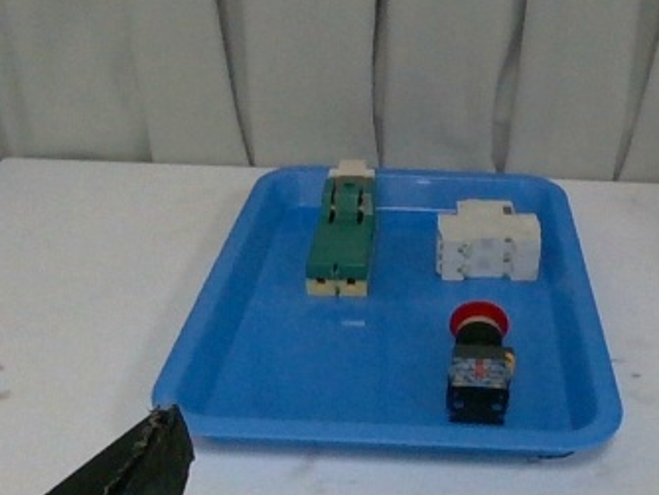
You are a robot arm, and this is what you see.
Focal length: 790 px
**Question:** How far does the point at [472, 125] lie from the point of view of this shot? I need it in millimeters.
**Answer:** 692 mm.

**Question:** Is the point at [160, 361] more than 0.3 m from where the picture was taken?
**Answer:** Yes.

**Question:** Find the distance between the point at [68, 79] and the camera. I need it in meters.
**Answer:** 0.727 m.

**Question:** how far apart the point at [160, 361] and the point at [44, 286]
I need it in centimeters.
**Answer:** 13.5 cm.

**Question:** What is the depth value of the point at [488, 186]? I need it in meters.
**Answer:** 0.662 m.

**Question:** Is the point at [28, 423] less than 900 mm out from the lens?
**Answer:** Yes.

